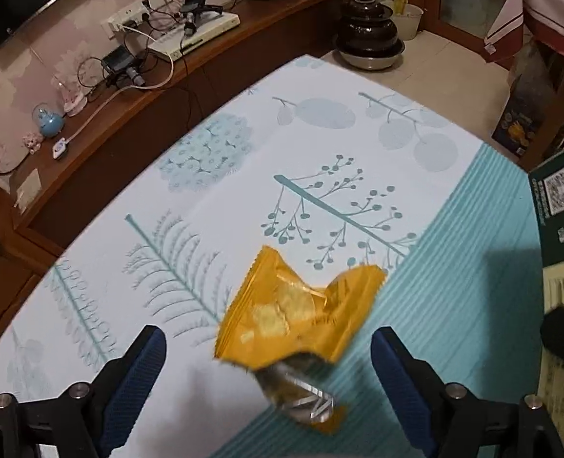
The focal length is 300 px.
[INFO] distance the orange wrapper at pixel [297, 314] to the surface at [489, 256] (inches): 5.3
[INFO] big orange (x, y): can't see any big orange
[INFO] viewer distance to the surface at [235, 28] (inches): 41.3
